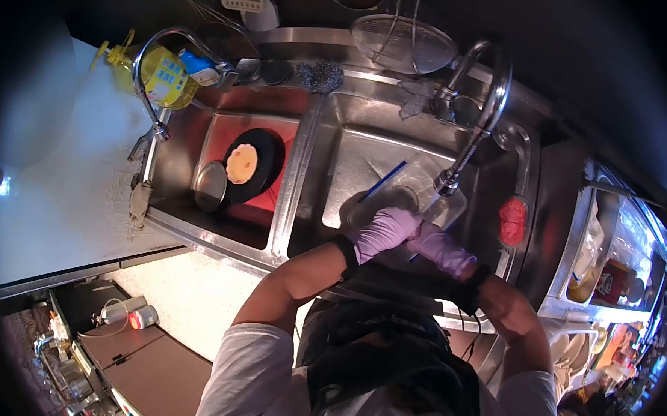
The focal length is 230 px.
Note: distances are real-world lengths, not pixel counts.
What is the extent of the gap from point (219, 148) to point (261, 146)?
222 millimetres

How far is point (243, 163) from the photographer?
776mm

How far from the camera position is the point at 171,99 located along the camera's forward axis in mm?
495

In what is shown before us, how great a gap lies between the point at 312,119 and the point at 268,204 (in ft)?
1.069

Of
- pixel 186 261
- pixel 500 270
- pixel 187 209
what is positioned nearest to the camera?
pixel 500 270

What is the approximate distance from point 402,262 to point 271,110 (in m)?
0.678

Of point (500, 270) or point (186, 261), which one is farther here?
point (186, 261)

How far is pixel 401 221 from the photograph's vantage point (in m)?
0.434

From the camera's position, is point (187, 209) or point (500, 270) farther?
point (187, 209)

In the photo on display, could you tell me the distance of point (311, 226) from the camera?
0.721m

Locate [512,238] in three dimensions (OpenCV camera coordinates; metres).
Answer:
(0.420, 0.068, 0.422)

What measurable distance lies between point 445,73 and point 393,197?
406 millimetres

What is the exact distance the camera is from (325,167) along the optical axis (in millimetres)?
726

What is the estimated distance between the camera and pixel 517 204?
1.392ft

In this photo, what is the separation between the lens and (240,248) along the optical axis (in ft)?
1.737

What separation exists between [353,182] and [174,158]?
0.694 m

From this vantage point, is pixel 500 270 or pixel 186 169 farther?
pixel 186 169

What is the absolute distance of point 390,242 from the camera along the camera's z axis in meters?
0.413

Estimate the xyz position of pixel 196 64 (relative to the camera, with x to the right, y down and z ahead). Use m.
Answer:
(-0.370, -0.393, 0.454)

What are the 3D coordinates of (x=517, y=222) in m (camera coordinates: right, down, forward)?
(0.438, 0.030, 0.422)

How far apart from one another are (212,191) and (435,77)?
801 mm

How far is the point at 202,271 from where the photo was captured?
1407 millimetres

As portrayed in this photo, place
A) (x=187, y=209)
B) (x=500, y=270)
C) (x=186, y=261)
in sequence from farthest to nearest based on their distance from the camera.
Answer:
(x=186, y=261) > (x=187, y=209) > (x=500, y=270)
